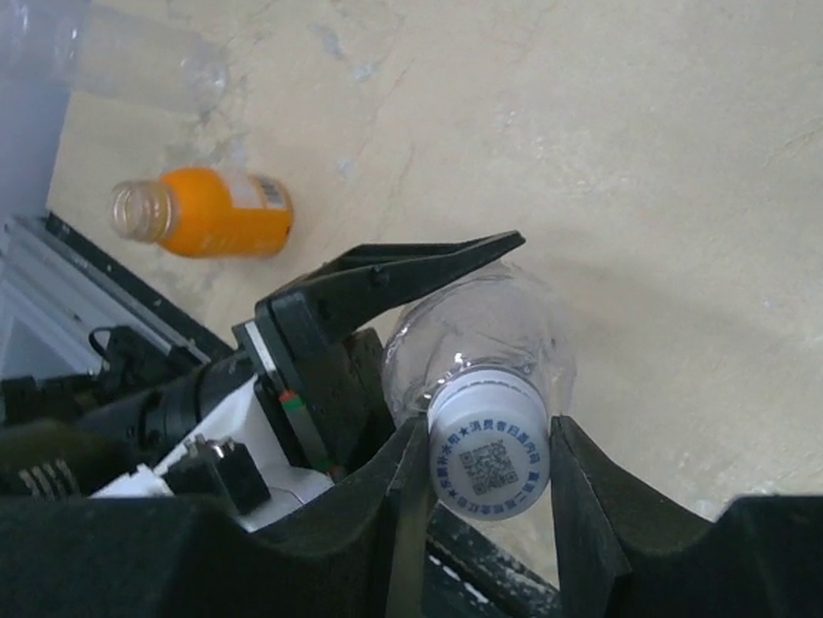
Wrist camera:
Input: The bottle at pixel (13, 26): still ahead of the fingertips after they advance 200 millimeters in the direction they face?
(A) Yes (B) No
Output: A
Input: Looking at this frame, how far are the fingertips from the printed code at pixel (487, 464) (mm)? Roughly is fine.
Output: 13 millimeters
Input: How far is the white cap at pixel (487, 417) from the end effector fingertips?
(A) 18 millimeters (B) 33 millimeters
Output: A
Input: left or right to line up w/ the bottle at pixel (13, 26)?
(A) left (B) right
Output: A
